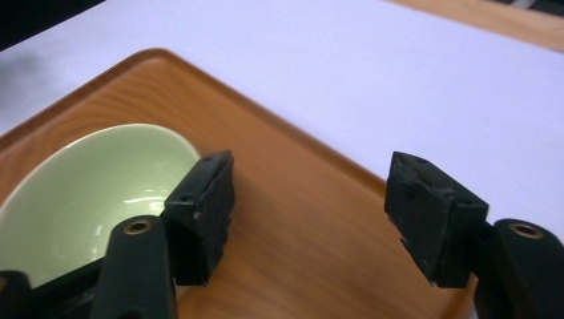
* **depth of the tray at pixel [293, 219]:** 21 centimetres.
* **the spot at pixel [265, 222] depth (from camera):** 21 centimetres.
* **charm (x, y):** Not in frame.
